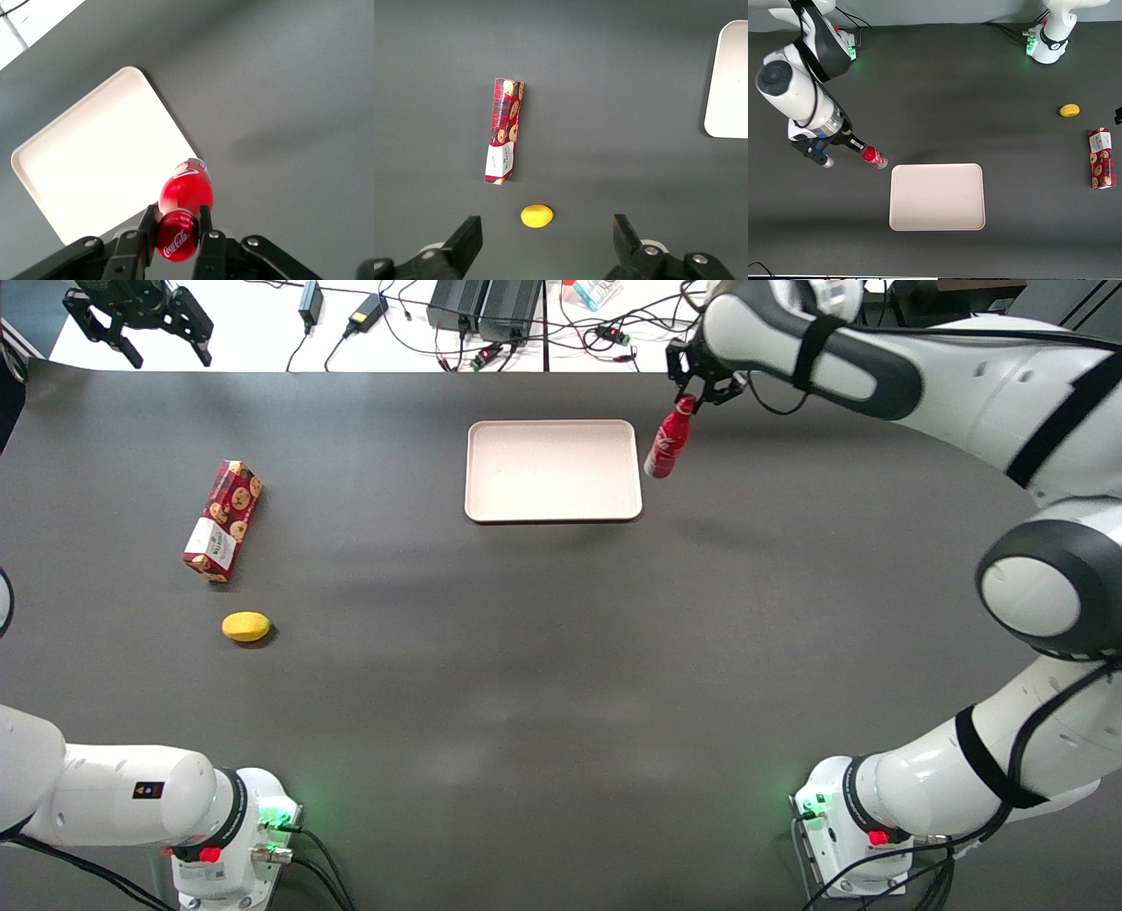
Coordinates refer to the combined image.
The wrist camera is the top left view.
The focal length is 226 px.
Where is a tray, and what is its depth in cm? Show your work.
Pixel: (100, 157)
Edges: (69, 109), (139, 211)
Span in the image = sqrt((139 - 69)^2 + (211 - 109)^2) = 124 px
Physical span ≈ 26.7 cm
Depth = focal length * physical span / span in the image = 226 * 26.7 / 124 = 48.7 cm
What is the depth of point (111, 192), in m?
0.49
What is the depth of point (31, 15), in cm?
46.9
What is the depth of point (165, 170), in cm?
46.8
